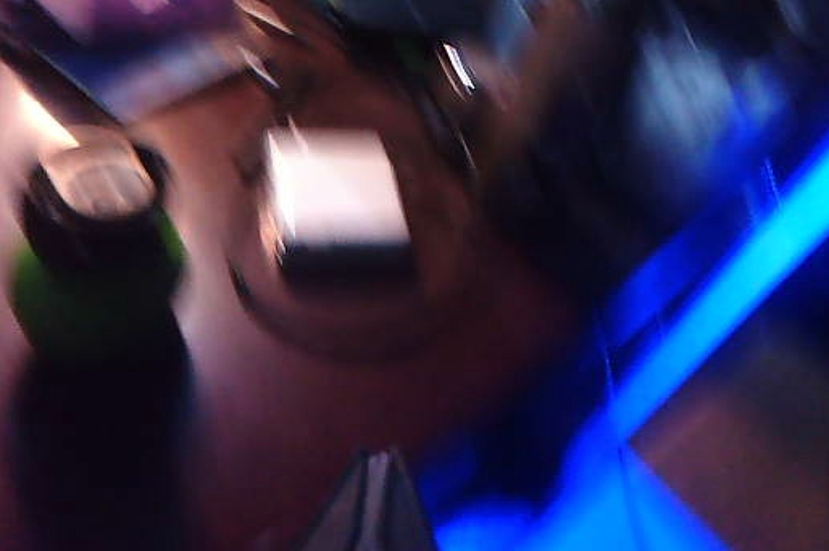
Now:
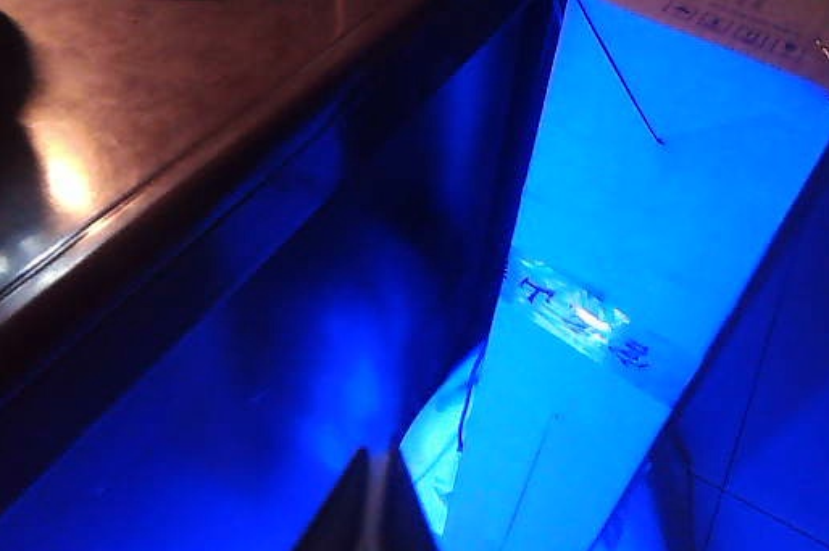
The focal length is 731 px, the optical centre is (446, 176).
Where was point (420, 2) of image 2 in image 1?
[500, 404]
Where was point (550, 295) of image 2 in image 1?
out of view
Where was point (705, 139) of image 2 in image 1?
out of view
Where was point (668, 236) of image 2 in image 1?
out of view
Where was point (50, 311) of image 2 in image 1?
out of view
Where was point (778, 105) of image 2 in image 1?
out of view
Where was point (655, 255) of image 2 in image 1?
out of view
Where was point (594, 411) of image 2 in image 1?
out of view
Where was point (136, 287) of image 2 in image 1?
out of view
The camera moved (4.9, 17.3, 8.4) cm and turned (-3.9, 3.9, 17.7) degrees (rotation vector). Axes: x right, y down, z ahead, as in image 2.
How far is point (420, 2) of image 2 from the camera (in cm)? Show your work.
Same point in image 1: (500, 404)
Lens distortion: small
Without the rotation = (500, 404) rotated by (3.9, -3.9, -17.7) degrees = (508, 331)
Disparity in y = 331 - 2 = 329 px
Pixels from centre = 331 - 176 = 155 px
Depth = (focal length * move down - pixels from centre * move ahead) / disparity = (731 * 17.3 - 155 * 8.4) / 329 = (12646.3 - 1302) / 329 = 11344.3 / 329 = 34.5 cm
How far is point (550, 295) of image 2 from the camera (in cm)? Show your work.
Same point in image 1: out of view, so can't triangulate
Estimated depth ~ 41.2 cm
